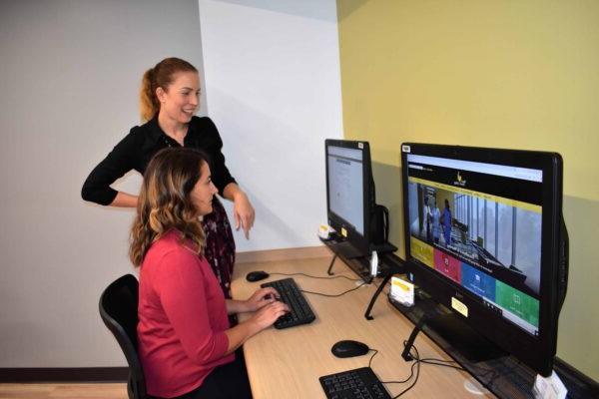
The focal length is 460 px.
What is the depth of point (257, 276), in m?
2.004
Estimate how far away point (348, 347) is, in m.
1.234
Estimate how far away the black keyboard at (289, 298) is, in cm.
159.1
